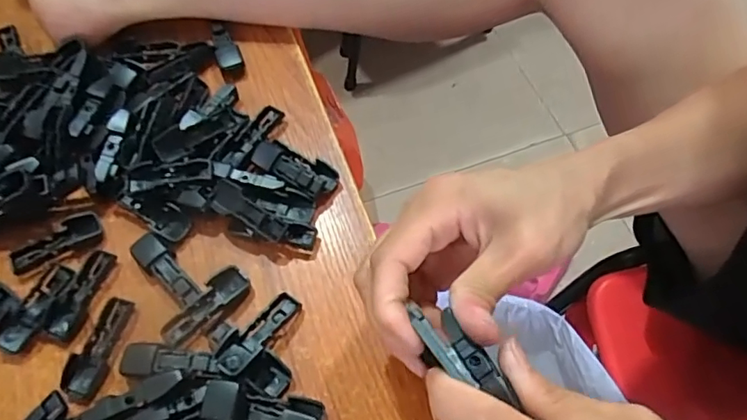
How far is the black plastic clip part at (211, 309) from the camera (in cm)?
28.3
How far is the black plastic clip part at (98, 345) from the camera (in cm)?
27.6
